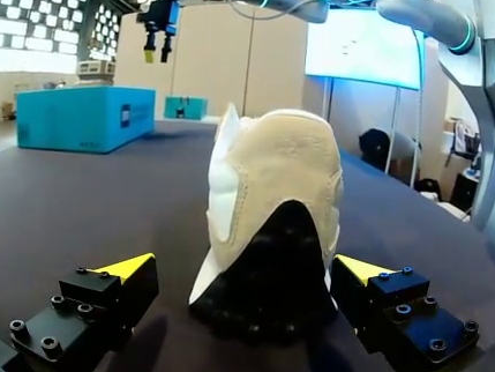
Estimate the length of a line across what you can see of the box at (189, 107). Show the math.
Physical size ≈ 30.4 cm
Endpoints: (165, 106), (206, 109)
Apparent size = √((206 - 165)² + (109 - 106)²) = 41 px
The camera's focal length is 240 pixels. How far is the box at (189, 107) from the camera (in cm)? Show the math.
Depth = focal length × physical size / apparent size = 240 × 30.4 / 41 = 178.0 cm
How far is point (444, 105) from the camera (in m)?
2.126
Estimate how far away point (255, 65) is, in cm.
222.0
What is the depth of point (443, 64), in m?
0.502
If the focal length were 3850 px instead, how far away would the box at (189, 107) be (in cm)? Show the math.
Depth = focal length × physical size / apparent size = 3850 × 30.4 / 41 = 2854.6 cm
